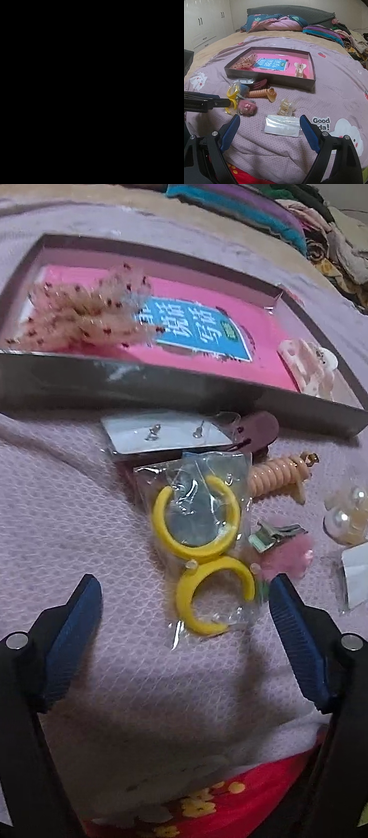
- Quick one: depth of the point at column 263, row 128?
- I'd estimate 169 millimetres.
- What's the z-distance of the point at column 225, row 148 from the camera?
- It's 58 millimetres away.
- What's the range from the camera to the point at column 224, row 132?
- The camera is 70 millimetres from the point at column 224, row 132.
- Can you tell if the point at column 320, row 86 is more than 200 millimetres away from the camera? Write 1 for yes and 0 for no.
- 1
